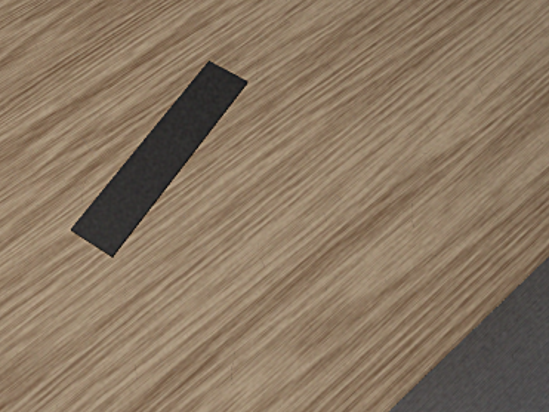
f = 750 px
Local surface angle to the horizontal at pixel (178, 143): 0°
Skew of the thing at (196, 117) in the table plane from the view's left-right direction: 58°
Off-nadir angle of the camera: 26°
